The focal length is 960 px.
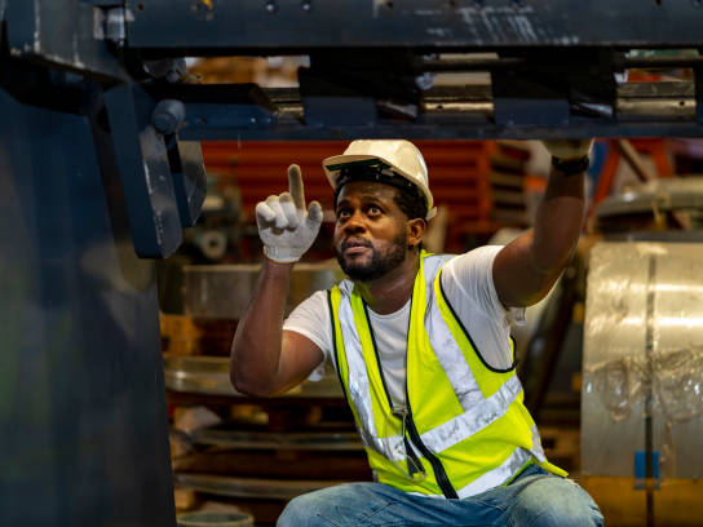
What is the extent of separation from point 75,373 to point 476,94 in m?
0.89

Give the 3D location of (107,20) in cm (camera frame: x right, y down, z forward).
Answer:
(-41, -41, 161)

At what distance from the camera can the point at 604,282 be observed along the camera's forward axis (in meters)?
3.49

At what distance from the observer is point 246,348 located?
228cm

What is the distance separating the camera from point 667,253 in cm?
352

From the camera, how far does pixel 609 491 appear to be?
3.20 metres

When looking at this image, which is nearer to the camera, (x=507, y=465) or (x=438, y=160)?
(x=507, y=465)

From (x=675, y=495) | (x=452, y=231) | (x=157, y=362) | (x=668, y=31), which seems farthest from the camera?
(x=452, y=231)

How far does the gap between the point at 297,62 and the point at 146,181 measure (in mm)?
7800

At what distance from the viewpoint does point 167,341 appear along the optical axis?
507cm

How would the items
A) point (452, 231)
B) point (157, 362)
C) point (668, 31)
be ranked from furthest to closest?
point (452, 231)
point (157, 362)
point (668, 31)

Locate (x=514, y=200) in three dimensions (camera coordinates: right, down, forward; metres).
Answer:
(1.56, -0.60, 9.10)

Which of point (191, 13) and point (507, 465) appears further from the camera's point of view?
point (507, 465)

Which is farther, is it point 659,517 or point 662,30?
point 659,517

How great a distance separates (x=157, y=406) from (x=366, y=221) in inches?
27.8

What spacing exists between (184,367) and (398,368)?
185 centimetres

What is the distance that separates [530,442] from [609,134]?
2.93 feet

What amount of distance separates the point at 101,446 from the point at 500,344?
38.8 inches

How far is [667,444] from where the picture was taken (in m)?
3.20

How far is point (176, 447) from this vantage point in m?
4.25

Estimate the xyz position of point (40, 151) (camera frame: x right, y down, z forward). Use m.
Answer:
(-0.55, -0.20, 1.70)

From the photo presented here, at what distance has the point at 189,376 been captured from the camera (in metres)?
3.98

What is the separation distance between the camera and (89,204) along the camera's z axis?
1823 mm
